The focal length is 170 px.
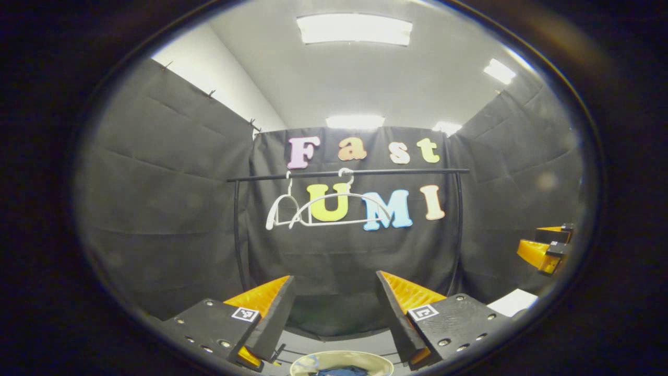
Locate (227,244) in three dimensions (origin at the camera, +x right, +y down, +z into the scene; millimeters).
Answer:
(-747, 436, 937)

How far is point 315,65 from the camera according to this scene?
1718mm

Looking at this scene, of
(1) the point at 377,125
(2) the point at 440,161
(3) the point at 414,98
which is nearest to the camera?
(2) the point at 440,161

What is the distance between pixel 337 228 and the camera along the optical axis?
1.103 metres

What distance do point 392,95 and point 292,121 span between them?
6.873 ft

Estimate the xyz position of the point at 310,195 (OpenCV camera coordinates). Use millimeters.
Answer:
(-179, 54, 1253)

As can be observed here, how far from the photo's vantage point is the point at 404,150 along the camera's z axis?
1.271 m

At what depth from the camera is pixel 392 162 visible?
4.141 feet

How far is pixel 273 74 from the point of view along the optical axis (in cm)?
184.6

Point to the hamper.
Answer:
(313, 361)

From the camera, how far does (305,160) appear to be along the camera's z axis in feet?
4.538

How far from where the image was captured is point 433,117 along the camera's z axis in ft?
7.590

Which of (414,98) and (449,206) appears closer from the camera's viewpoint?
(449,206)

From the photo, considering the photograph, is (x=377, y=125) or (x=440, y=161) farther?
(x=377, y=125)

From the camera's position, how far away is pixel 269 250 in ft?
3.519

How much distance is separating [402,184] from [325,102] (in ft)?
7.569

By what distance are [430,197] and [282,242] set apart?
45.00 inches

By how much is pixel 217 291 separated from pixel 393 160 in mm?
1708
